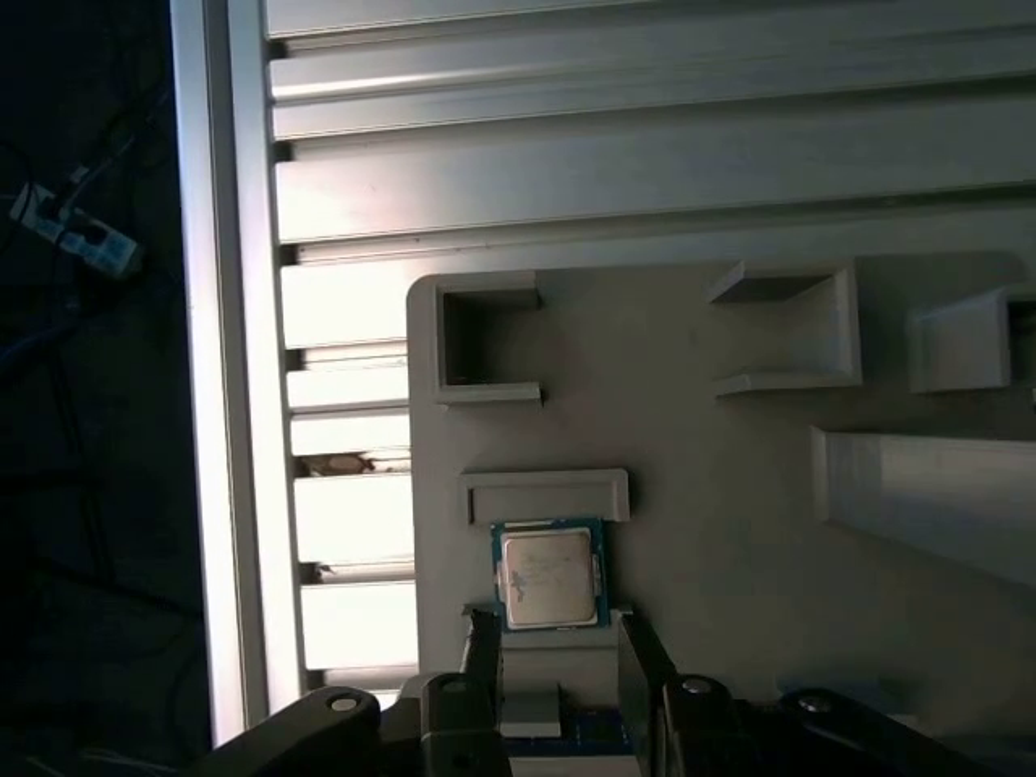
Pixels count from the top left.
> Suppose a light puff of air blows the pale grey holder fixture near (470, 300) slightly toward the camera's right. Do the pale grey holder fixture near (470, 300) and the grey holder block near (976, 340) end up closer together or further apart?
Closer together
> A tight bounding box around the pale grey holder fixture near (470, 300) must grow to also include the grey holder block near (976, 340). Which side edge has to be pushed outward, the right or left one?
Right
